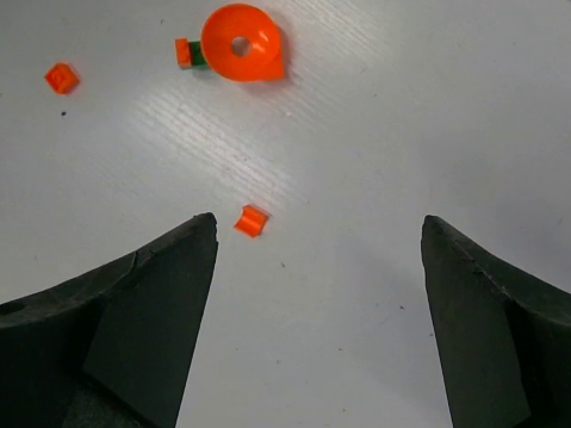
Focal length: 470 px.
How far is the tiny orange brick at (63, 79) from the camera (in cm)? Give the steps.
Actual size: about 2.1 cm
Opposite edges: (52, 68), (73, 89)
Size in the image = sqrt((73 - 52)^2 + (89 - 68)^2) = 30 px
Depth = focal length * actual size / size in the image = 470 * 2.1 / 30 = 32.9 cm
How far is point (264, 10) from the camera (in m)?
0.304
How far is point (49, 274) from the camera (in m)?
0.351
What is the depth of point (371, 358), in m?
0.309
